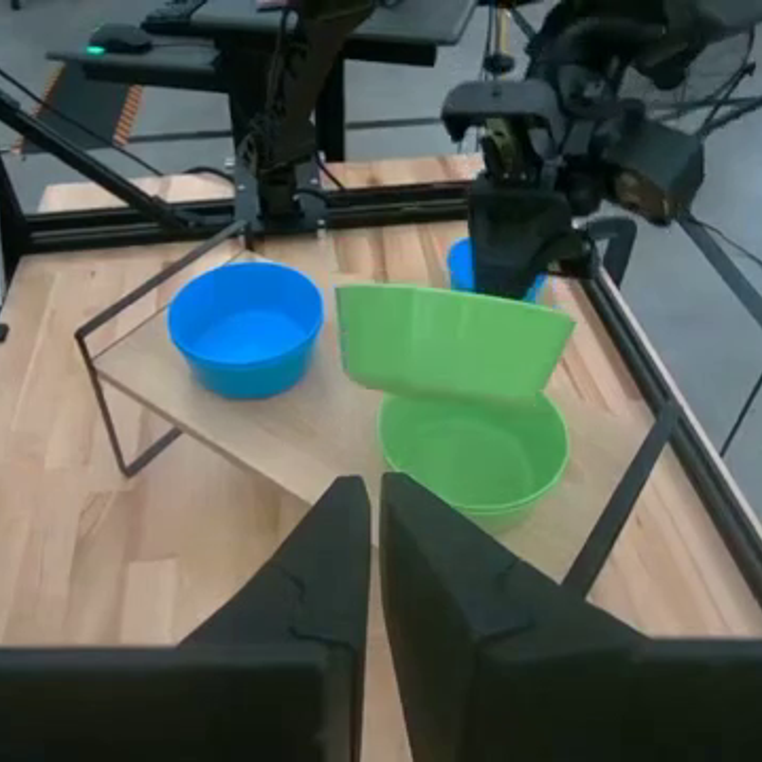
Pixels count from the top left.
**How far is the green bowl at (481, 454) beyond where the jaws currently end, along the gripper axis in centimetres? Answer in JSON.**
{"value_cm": 32.3}

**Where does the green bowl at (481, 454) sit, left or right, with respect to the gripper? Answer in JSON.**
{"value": "right"}

